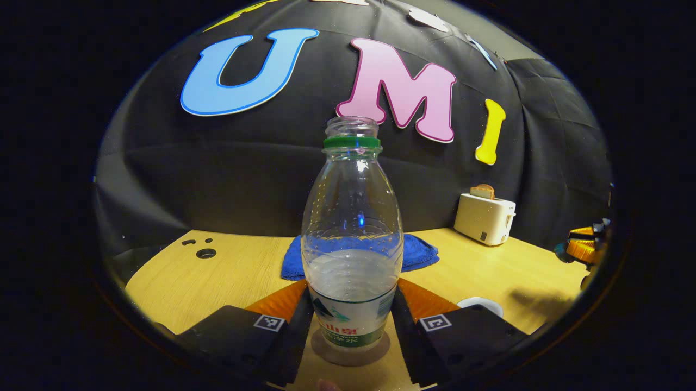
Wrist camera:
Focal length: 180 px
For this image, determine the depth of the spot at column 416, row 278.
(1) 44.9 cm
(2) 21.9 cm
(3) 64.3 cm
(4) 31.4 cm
4

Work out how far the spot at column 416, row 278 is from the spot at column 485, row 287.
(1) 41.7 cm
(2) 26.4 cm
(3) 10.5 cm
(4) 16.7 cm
4

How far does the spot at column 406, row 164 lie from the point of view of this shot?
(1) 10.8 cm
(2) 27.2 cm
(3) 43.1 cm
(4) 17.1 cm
3

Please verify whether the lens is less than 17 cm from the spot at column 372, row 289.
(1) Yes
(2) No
1

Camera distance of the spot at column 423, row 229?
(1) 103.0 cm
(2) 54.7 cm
2

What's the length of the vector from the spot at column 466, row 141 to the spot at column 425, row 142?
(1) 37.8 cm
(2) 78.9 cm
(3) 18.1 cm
3

